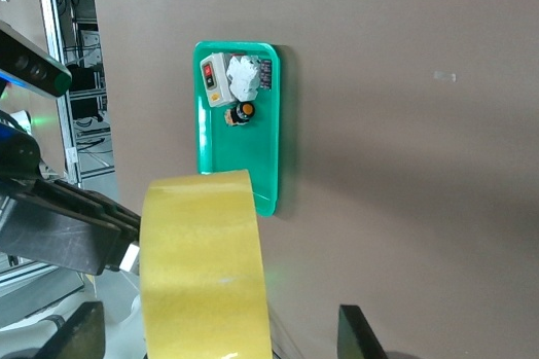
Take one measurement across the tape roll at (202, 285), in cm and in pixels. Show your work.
True size: about 4.8 cm
Edges: (141, 294), (263, 280)
Size in the image = sqrt((263 - 141)^2 + (294 - 280)^2) = 123 px
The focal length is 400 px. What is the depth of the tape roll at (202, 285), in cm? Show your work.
Depth = focal length * true size / size in the image = 400 * 4.8 / 123 = 15.6 cm
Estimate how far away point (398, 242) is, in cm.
61.0
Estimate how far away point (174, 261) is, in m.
0.16
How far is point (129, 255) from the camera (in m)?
0.22
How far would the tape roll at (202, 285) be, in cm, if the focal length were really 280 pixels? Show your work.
Depth = focal length * true size / size in the image = 280 * 4.8 / 123 = 10.9 cm
